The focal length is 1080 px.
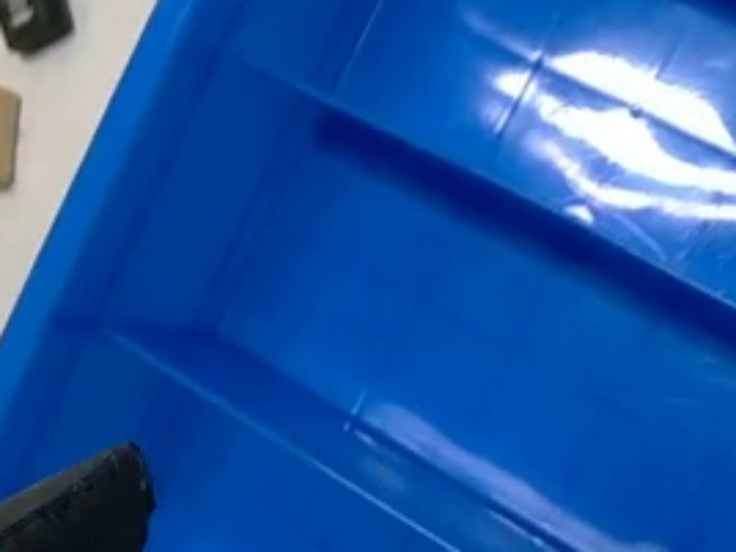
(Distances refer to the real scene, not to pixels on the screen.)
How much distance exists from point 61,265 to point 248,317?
77 millimetres

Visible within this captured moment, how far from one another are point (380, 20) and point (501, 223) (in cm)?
7.6

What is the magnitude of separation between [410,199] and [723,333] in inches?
4.02

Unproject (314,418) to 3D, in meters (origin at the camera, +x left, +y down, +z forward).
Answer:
(0.015, 0.042, 0.315)

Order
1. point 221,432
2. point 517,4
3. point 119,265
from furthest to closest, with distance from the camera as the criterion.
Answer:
point 221,432, point 517,4, point 119,265

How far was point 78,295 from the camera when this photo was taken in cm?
29.0

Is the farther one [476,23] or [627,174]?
[476,23]

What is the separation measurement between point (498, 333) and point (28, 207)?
0.178m

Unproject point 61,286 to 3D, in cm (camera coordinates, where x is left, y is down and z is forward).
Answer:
(7.6, 0.3, 28.2)

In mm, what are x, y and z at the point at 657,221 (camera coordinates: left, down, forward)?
(-82, -16, 299)

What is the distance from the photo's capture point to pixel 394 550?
321 millimetres

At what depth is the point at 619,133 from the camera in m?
0.307

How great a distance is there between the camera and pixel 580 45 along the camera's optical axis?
314 mm

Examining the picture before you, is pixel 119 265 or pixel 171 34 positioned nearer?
pixel 171 34

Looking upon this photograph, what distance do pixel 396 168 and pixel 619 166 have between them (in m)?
0.068

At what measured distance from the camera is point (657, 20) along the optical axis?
306 mm

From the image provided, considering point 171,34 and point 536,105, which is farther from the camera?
point 536,105

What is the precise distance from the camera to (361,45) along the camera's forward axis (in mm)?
342

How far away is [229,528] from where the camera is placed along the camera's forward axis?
343 millimetres

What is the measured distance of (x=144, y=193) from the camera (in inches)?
11.52

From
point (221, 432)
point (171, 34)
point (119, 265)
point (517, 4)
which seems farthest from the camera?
point (221, 432)

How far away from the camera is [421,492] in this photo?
31.1 cm

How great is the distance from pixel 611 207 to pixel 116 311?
0.142 metres
